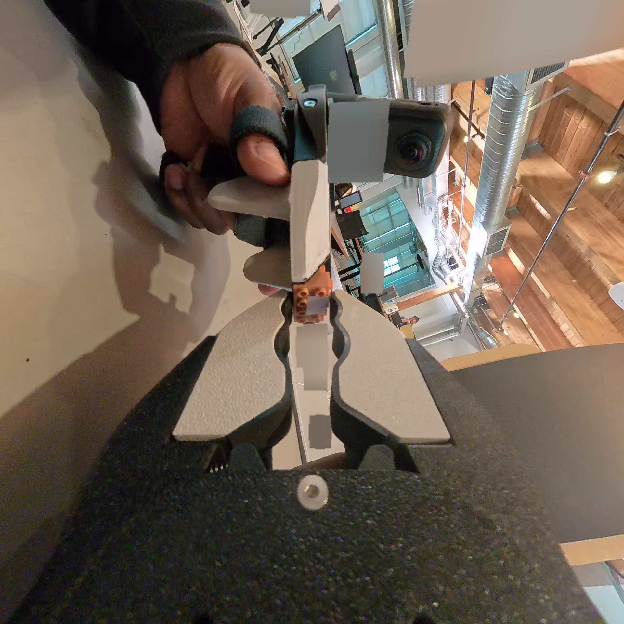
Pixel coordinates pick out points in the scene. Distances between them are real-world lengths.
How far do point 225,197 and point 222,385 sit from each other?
3.66 inches

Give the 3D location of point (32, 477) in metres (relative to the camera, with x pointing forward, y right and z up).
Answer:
(0.085, -0.090, -0.054)

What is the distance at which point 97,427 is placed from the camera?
0.347 feet

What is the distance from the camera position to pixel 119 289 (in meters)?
0.136

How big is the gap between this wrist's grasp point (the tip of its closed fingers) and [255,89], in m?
0.119

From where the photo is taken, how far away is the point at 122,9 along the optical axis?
0.159m

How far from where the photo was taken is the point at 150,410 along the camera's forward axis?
68 millimetres

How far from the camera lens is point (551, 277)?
395.7 cm

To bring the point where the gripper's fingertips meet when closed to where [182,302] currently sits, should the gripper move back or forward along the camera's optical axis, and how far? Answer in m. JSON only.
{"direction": "forward", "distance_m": 0.030}

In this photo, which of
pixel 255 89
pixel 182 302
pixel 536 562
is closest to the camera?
pixel 536 562

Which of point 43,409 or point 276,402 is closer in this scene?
point 276,402

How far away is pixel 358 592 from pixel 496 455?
42 mm

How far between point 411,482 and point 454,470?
0.51 inches

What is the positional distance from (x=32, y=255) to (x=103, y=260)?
28 millimetres

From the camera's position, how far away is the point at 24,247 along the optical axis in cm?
10.6

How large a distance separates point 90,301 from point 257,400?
0.344ft

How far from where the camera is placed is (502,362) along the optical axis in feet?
1.811

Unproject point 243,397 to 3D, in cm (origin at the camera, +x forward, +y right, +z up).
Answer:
(7.2, -1.9, -2.4)

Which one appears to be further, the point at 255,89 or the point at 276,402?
the point at 255,89

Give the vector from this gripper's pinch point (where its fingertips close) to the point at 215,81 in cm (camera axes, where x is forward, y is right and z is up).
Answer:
(0.8, -5.5, 12.4)

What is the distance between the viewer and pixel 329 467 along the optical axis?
0.132m

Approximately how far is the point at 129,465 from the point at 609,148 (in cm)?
430.9

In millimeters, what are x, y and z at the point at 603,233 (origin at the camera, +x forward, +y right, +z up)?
(2855, 3181, 859)

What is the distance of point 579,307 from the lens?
3658 millimetres

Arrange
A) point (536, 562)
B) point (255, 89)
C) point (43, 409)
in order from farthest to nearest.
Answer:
point (255, 89) > point (43, 409) > point (536, 562)

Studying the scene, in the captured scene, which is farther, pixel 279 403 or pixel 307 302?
pixel 307 302

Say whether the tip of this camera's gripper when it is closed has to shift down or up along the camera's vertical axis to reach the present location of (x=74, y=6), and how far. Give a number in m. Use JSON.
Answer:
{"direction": "up", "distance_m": 0.182}
